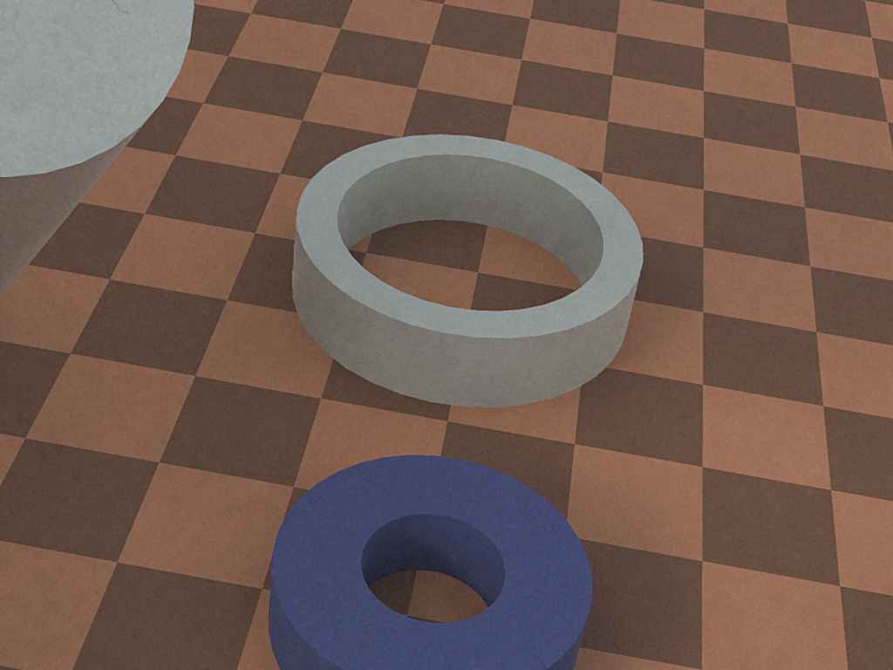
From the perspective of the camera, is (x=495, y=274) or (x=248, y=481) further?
(x=495, y=274)

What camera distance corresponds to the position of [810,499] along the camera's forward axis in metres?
0.392

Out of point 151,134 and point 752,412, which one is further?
point 151,134

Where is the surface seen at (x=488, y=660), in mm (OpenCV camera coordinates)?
(9, 68, 315)

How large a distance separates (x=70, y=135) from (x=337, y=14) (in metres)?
0.352

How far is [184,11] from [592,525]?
183mm

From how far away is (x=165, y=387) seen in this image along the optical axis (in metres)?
0.397

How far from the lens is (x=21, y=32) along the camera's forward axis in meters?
0.230

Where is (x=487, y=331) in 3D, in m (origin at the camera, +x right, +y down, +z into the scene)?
(0.011, -0.001, 0.392)

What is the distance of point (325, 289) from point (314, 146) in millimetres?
105

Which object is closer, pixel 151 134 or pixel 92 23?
pixel 92 23

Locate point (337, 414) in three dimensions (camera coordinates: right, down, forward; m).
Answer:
(-0.029, 0.021, 0.396)

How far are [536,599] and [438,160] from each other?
17.0 cm

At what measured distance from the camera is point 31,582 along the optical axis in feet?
1.119

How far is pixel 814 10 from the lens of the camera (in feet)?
2.038

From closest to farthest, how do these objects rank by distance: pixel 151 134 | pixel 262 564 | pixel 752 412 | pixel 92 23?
pixel 92 23 → pixel 262 564 → pixel 752 412 → pixel 151 134

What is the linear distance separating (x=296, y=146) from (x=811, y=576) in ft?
0.728

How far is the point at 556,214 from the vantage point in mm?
456

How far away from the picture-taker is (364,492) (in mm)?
348

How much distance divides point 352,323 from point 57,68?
0.582 feet

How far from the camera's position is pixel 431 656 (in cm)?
31.4

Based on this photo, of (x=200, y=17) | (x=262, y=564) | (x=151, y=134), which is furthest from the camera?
(x=200, y=17)

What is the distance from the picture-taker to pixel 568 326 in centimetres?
39.8
